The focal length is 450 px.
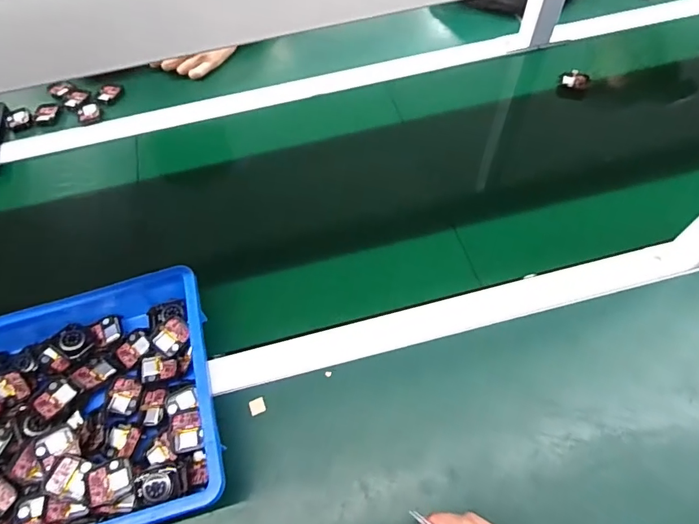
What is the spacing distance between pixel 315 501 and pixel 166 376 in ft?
0.672

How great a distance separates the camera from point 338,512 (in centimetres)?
43.8

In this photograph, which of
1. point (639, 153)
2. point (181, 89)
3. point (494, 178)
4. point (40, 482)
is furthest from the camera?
point (639, 153)

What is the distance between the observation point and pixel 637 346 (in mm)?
508

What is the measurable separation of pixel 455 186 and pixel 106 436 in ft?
2.929

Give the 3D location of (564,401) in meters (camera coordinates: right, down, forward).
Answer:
(0.230, 0.149, 0.479)

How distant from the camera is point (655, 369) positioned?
0.496 metres

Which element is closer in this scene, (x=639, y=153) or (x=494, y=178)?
(x=494, y=178)

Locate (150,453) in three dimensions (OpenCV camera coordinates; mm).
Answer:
(-203, 195, 457)

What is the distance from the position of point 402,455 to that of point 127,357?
0.320m

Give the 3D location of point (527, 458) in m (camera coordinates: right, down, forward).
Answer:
(0.180, 0.198, 0.454)

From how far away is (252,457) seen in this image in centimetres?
46.3

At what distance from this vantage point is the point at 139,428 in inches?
18.51

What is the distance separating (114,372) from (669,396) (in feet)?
1.978

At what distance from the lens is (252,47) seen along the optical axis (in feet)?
2.760

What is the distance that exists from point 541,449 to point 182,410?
1.209ft

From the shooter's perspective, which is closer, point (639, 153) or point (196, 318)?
point (196, 318)

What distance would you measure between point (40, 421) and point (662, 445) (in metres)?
0.628

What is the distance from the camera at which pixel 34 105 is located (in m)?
0.733

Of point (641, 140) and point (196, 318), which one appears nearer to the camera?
point (196, 318)

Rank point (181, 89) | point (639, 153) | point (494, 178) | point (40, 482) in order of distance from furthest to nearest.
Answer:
point (639, 153), point (494, 178), point (181, 89), point (40, 482)

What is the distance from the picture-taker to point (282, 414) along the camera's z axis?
483mm

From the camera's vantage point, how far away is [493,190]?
39.96 inches
